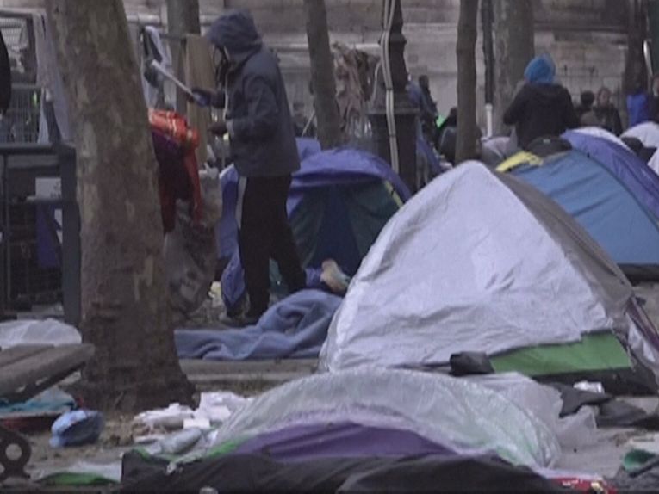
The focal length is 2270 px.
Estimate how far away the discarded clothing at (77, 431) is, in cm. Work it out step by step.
Opposite edges: (50, 429), (104, 425)
True span ≈ 22.0 cm
Apparent span = √((104 - 50)² + (429 - 425)²) = 54 px
Depth = focal length · true span / apparent span = 2270 · 22.0 / 54 = 924.8 cm
